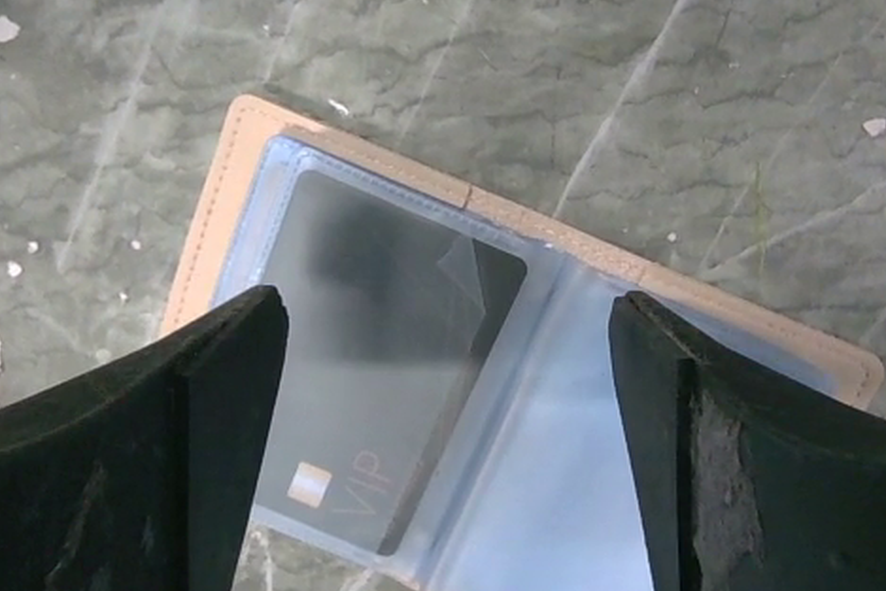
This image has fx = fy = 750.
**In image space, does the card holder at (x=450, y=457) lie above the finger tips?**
nope

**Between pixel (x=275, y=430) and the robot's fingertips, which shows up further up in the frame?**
the robot's fingertips

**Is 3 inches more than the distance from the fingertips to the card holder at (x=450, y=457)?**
yep

